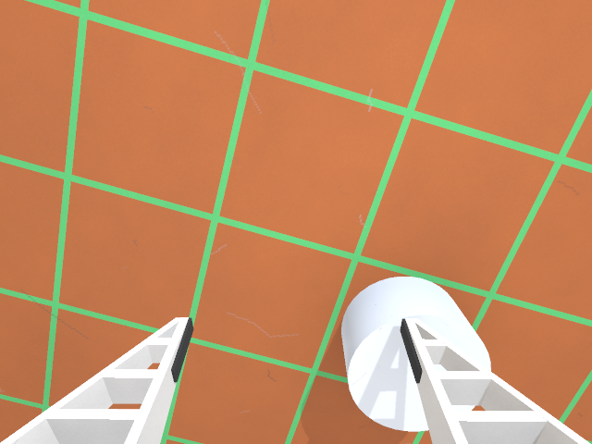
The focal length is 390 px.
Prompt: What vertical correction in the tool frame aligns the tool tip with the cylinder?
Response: 14 mm down

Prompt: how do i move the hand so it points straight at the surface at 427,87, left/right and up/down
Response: 46 mm to the right and 68 mm up

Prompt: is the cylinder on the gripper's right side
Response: Yes

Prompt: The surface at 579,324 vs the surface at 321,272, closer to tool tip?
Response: The surface at 321,272

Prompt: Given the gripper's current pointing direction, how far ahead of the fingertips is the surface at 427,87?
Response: 47 mm

